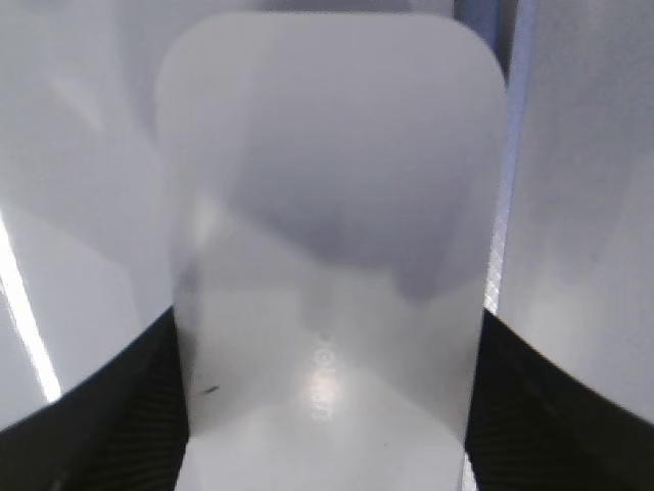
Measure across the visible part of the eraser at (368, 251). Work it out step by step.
Real size ≈ 6.3 cm
Endpoints: (172, 251), (488, 251)
Size in the image = 488 − 172 = 316 px
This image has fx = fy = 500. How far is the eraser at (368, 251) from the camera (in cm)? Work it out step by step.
Depth = focal length × real size / size in the image = 500 × 6.3 / 316 = 10.0 cm
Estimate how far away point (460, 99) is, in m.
0.091
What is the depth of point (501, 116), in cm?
9.2
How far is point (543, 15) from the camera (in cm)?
12.3
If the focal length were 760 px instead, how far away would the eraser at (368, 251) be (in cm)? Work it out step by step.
Depth = focal length × real size / size in the image = 760 × 6.3 / 316 = 15.2 cm
